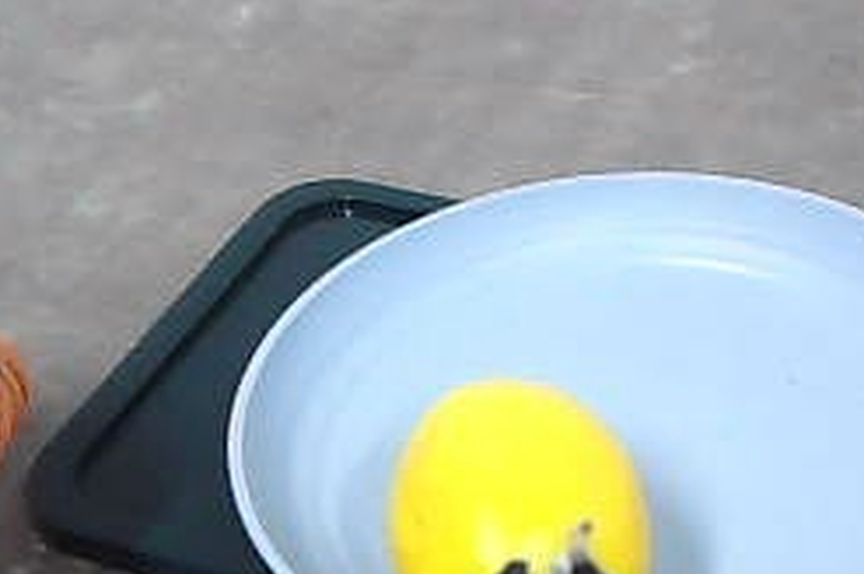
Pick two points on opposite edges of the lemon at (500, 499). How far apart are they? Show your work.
Physical span ≈ 5.5 cm
Edges: (388, 521), (639, 474)
Apparent span = √((639 − 388)² + (521 − 474)²) = 255 px
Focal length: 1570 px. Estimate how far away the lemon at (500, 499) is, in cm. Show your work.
Distance = focal length × physical span ÷ apparent span = 1570 × 5.5 ÷ 255 = 33.9 cm
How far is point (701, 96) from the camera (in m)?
0.564
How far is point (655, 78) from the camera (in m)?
0.576
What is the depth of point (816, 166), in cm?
52.3
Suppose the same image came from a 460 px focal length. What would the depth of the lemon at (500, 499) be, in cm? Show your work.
Distance = focal length × physical span ÷ apparent span = 460 × 5.5 ÷ 255 = 9.9 cm
